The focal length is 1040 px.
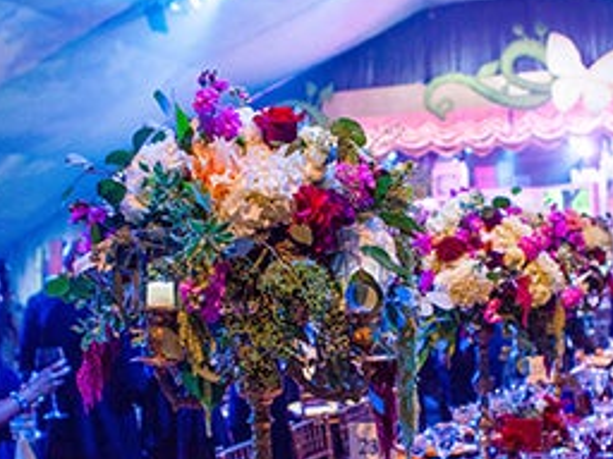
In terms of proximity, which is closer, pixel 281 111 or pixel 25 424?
pixel 281 111

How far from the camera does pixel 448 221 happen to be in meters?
3.65

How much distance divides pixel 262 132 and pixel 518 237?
182 cm

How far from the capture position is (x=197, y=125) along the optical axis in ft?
6.60

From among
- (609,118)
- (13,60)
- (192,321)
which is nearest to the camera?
(192,321)

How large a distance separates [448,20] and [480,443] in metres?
12.4

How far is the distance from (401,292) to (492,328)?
66.9 inches

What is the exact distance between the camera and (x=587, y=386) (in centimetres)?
508

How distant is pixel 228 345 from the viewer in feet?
6.40

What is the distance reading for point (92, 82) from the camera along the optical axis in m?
12.0

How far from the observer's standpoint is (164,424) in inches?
185

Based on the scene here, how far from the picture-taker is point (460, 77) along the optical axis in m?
14.2

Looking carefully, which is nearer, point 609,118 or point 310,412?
point 310,412

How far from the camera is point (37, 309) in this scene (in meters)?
4.53

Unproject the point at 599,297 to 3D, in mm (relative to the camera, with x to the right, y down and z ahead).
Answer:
(1208, 278, 4196)

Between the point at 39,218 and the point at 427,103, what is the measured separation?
5.63 meters

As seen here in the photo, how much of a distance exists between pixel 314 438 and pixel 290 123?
8.06ft

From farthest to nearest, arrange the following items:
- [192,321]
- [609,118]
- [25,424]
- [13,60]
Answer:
[609,118] > [13,60] > [25,424] > [192,321]

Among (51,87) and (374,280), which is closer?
(374,280)

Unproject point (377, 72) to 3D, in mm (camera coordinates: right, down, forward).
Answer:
(1059, -2300, 15605)

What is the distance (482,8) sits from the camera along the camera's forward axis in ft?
49.3

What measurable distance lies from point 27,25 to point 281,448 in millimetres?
5963

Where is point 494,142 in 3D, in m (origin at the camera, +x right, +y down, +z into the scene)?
(2.38, -1.10, 13.15)
